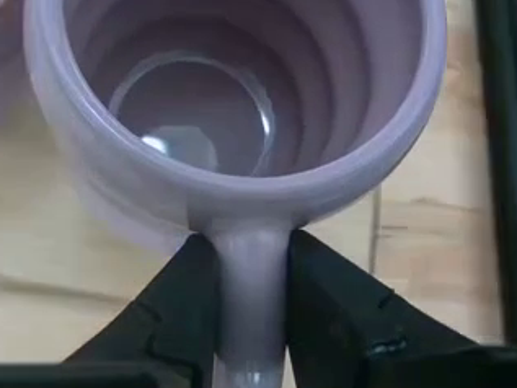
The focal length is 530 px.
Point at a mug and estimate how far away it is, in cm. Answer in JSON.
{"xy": [238, 13], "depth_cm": 15.6}
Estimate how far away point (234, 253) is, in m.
0.095
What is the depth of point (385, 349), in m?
0.061
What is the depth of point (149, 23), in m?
0.157
